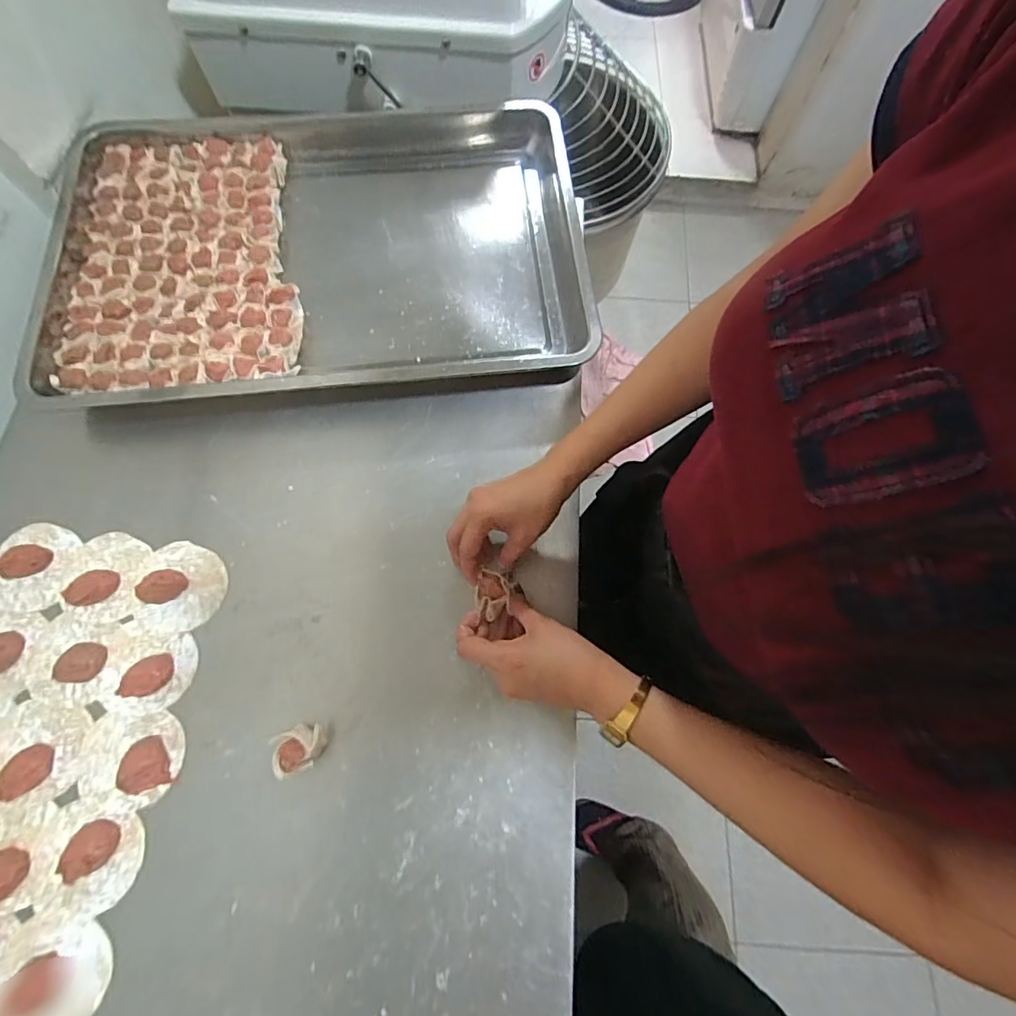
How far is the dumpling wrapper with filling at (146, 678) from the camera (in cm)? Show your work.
Endpoints: (105, 706), (192, 634)
Real span ≈ 10.0 cm
Apparent span = sqrt((192 - 105)^2 + (706 - 634)^2) = 113 px
Focal length ≈ 500 px
Distance from the camera = focal length * real span / apparent span = 500 * 10.0 / 113 = 44.2 cm
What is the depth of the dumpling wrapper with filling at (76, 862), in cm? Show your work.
Endpoints: (33, 863), (142, 863)
Real span ≈ 8.7 cm
Apparent span = 142 - 33 = 109 px
Distance from the camera = focal length * real span / apparent span = 500 * 8.7 / 109 = 39.9 cm
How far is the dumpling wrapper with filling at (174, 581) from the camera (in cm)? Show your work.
Endpoints: (133, 586), (228, 586)
Real span ≈ 8.8 cm
Apparent span = 228 - 133 = 95 px
Distance from the camera = focal length * real span / apparent span = 500 * 8.8 / 95 = 46.3 cm
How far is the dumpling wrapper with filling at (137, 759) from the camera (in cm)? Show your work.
Endpoints: (81, 760), (183, 759)
Real span ≈ 8.6 cm
Apparent span = sqrt((183 - 81)^2 + (760 - 759)^2) = 102 px
Distance from the camera = focal length * real span / apparent span = 500 * 8.6 / 102 = 42.2 cm
